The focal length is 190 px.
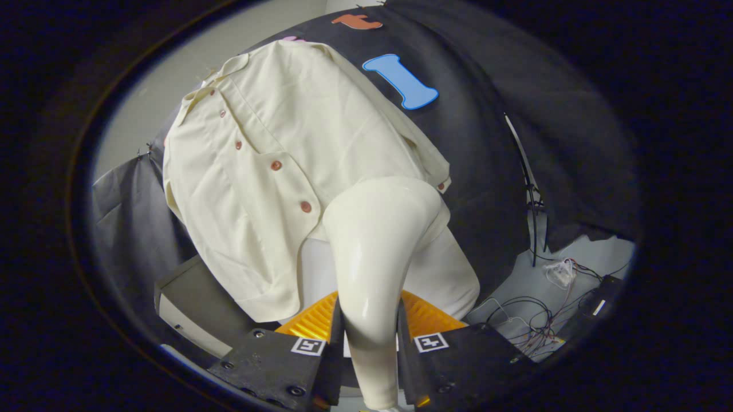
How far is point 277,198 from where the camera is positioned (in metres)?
0.235

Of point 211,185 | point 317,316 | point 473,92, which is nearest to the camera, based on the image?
point 317,316

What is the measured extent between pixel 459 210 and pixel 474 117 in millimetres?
385

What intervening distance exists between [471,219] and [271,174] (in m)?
0.627

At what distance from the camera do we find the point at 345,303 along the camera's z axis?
0.346 feet

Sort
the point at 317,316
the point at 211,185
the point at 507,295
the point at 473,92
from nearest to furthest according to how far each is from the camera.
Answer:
1. the point at 317,316
2. the point at 211,185
3. the point at 473,92
4. the point at 507,295

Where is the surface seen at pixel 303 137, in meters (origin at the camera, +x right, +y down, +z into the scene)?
(-0.096, -0.126, 0.236)

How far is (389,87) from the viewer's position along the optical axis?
49.1cm

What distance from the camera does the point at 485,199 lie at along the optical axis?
596 millimetres

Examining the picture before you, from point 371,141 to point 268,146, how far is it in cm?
14.9

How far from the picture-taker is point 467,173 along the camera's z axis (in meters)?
0.555

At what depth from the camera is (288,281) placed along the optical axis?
9.72 inches

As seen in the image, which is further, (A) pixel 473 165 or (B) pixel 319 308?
(A) pixel 473 165

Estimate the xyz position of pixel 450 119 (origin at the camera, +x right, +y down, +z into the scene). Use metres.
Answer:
(0.264, -0.354, 0.505)

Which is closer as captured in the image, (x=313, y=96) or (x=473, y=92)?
(x=313, y=96)

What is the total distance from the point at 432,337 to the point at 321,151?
0.259m

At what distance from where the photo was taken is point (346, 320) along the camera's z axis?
100mm

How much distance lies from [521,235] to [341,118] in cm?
103.0

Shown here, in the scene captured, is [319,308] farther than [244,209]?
No

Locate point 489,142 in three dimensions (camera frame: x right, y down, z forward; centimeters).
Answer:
(42.5, -29.1, 52.9)

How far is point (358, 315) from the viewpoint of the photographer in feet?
0.319

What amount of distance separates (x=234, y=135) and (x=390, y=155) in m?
0.247

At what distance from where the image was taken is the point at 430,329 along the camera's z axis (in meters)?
0.080
